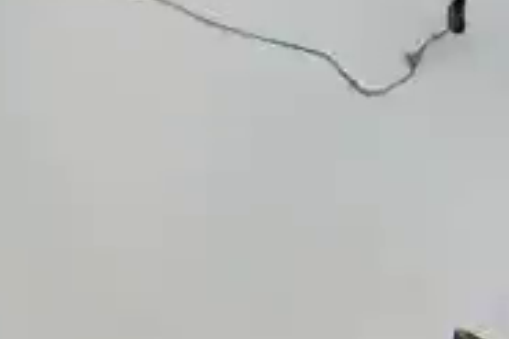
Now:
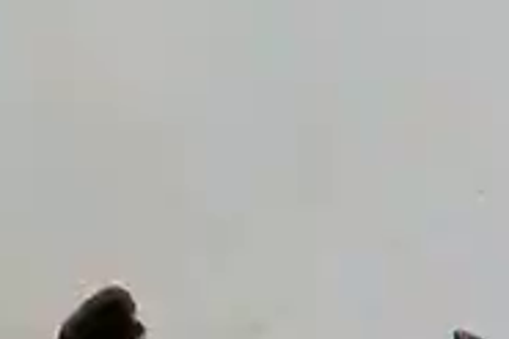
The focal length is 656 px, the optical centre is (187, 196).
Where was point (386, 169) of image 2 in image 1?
[345, 332]
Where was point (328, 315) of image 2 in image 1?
out of view
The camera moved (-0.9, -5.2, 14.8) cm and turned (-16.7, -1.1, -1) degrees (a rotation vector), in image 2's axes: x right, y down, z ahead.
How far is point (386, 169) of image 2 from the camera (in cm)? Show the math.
Match in image 1: (345, 332)
Lens distortion: small
Without the rotation = (345, 332) rotated by (16.7, 1.1, 1) degrees = (355, 142)
Parallax in x = 355 - 386 = -31 px
Pixels from centre = 355 - 187 = 168 px
Depth = (focal length * move right - pixels from centre * move ahead) / parallax = (656 * (-0.9) - 168 * 14.8) / (-31) = (-590.4 - 2486.4) / (-31) = -3076.8 / (-31) = 99.3 cm
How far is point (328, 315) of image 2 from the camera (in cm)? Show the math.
Match in image 1: out of view, so can't triangulate
Estimated depth: about 89.3 cm
